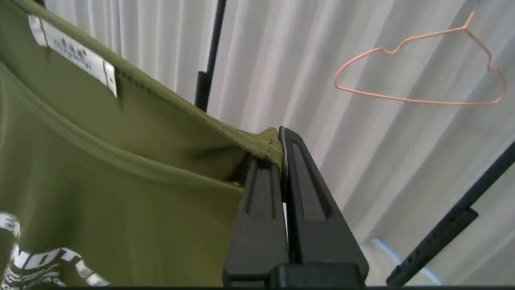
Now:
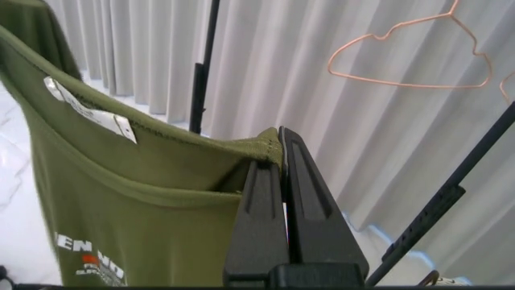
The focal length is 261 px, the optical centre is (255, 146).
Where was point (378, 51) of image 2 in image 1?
[386, 65]
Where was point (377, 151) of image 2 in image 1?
[383, 165]
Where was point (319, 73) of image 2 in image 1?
[325, 85]
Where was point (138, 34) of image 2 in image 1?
[145, 40]
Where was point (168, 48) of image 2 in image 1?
[174, 55]
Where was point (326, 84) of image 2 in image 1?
[332, 96]
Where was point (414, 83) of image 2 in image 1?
[420, 99]
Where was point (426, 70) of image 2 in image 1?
[434, 85]
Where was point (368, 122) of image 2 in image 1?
[374, 136]
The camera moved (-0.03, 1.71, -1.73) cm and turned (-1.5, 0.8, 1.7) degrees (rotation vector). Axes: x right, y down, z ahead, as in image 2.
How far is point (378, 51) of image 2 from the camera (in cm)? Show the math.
In image 1: (386, 65)
Lens distortion: small
Without the rotation = (386, 65) rotated by (1.5, -0.8, -1.7) degrees = (380, 54)
Parallax in y = 54 − 51 = 3 px, too small to triangulate
Estimated depth ≈ 106.7 cm
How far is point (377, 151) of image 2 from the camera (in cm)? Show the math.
In image 1: (383, 165)
Lens distortion: small
Without the rotation = (383, 165) rotated by (1.5, -0.8, -1.7) degrees = (379, 154)
Parallax in y = 154 − 151 = 3 px, too small to triangulate
Estimated depth ≈ 121.1 cm
